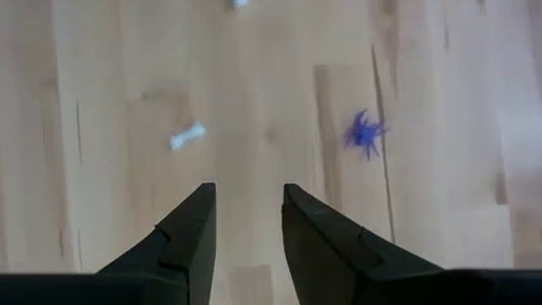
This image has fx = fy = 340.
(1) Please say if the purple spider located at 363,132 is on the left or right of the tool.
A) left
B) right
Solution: B) right
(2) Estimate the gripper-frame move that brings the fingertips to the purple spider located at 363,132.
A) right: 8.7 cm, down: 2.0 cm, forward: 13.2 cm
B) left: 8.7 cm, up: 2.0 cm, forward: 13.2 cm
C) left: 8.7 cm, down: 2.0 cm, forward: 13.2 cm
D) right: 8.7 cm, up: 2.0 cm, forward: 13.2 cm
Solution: A) right: 8.7 cm, down: 2.0 cm, forward: 13.2 cm
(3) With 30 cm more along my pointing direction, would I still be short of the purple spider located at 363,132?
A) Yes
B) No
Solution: B) No
